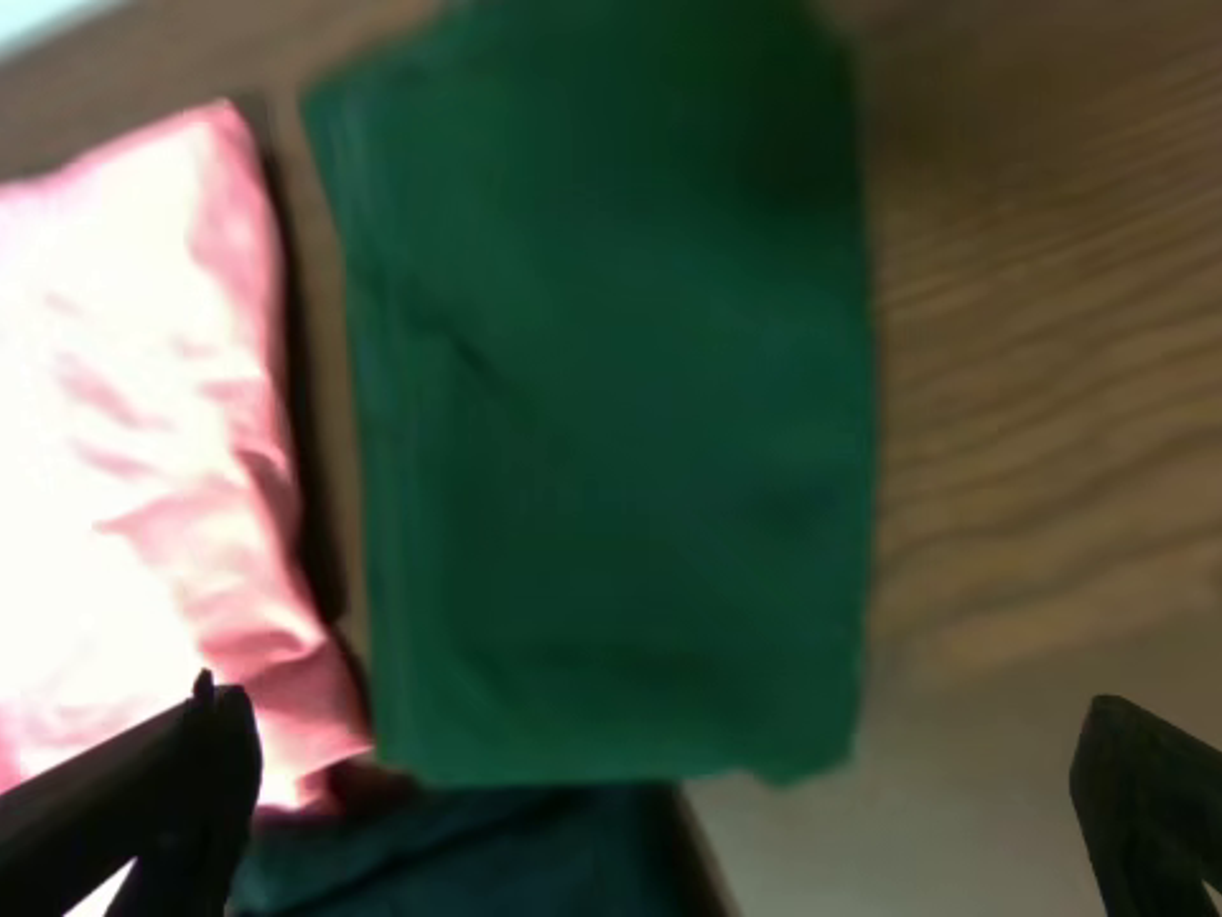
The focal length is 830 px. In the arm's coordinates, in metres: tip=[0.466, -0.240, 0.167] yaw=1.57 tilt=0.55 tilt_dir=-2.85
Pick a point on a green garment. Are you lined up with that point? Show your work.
Green garment: pixel (589, 151)
Spot straight below the gripper: (756, 622)
Offset right in the picture ≈ -0.050 m
Offset up in the picture ≈ 0.145 m
Picture right, in the arm's axes = (cos(yaw), sin(yaw)) = (cos(1.57), sin(1.57)) = (0.001, 1.000)
Picture up, in the arm's axes = (-sin(yaw), cos(yaw)) = (-1.000, 0.001)
Move = offset right * picture right + offset up * picture up = -0.050 * (0.001, 1.000) + 0.145 * (-1.000, 0.001) = (-0.145, -0.050) m
Goal = tip + move = (0.466, -0.240) + (-0.145, -0.050) = (0.321, -0.290) m
Length of the move = sqrt((-0.145)^2 + (-0.050)^2) = 0.153 m
Lined up (within 0.02 m)? 0.153 >= 0.02, so no
